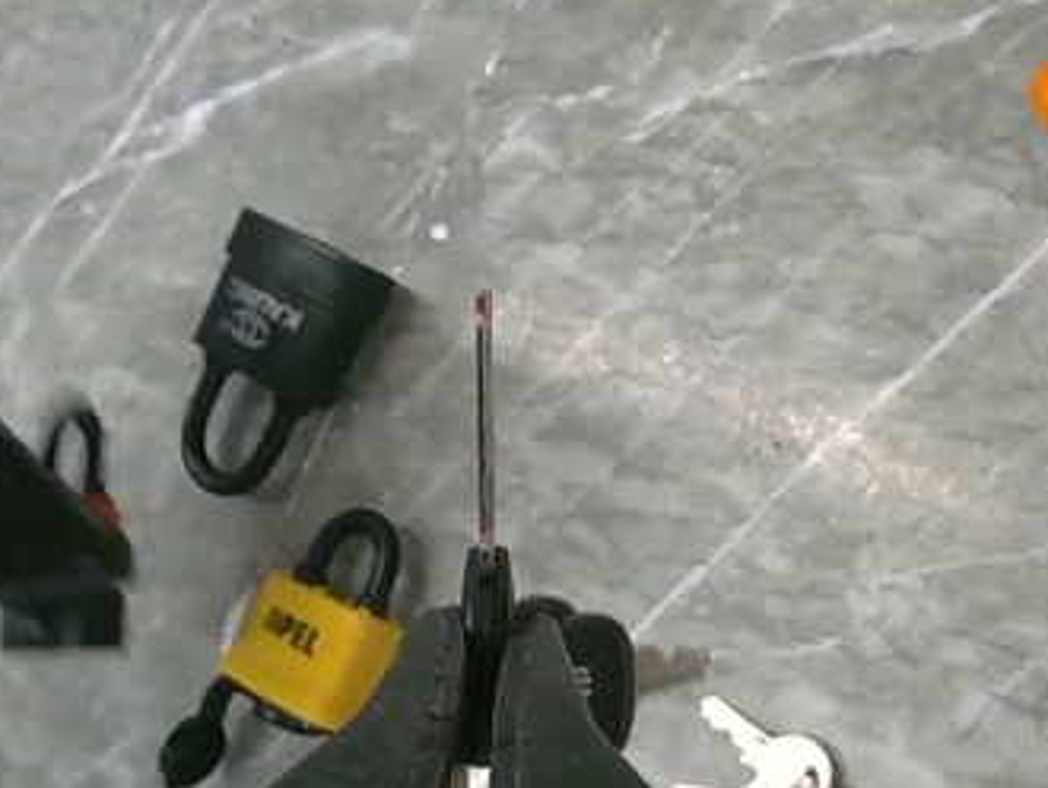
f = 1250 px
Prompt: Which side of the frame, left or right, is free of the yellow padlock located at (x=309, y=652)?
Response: right

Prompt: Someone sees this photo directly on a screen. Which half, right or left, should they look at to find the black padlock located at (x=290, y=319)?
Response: left

